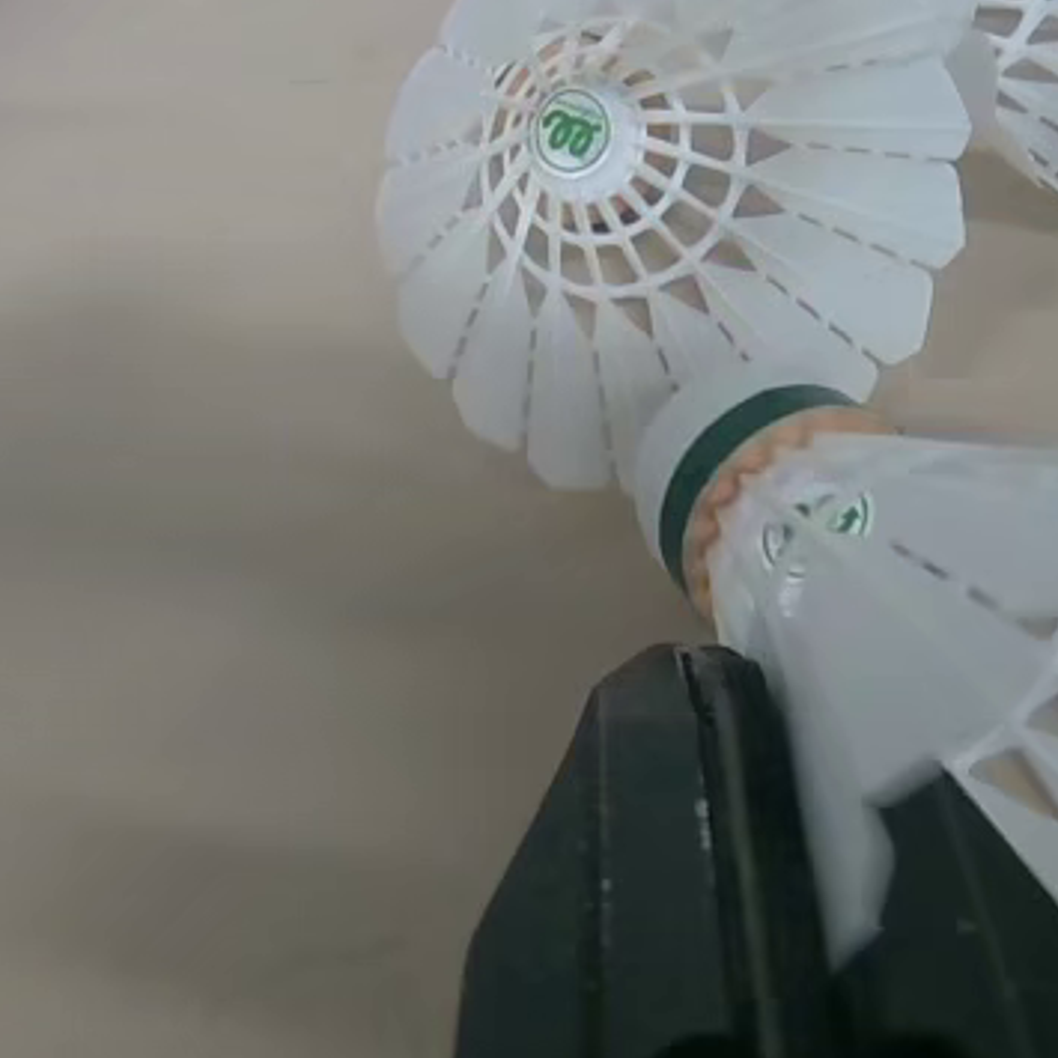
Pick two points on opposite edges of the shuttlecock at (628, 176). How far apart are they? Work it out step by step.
Real size ~ 6.7 cm
Opposite edges: (388, 261), (942, 66)
Apparent size = sqrt((942 - 388)**2 + (261 - 66)**2) = 587 px
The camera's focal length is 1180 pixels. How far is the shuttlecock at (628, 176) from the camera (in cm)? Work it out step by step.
Depth = focal length * real size / apparent size = 1180 * 6.7 / 587 = 13.5 cm
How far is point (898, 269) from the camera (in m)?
0.136
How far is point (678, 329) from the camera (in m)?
0.137
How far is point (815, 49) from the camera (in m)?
0.134
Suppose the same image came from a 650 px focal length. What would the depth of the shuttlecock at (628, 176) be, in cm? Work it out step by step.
Depth = focal length * real size / apparent size = 650 * 6.7 / 587 = 7.4 cm
